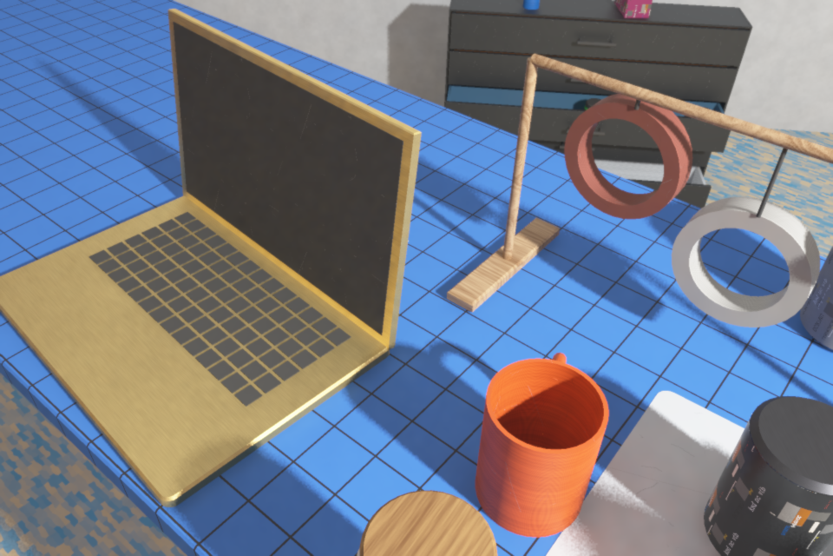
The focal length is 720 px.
Judging by eye, the laptop at pixel (231, 269) is 27.5 in from the camera.
Comparing the point at (142, 291) and the mug at pixel (546, 420), the more distant object is the point at (142, 291).
Comparing how far the point at (752, 509) and the point at (688, 57) are from the camera, the nearer is the point at (752, 509).
Seen from the camera, the point at (142, 477) lies at a depth of 20.5 in.
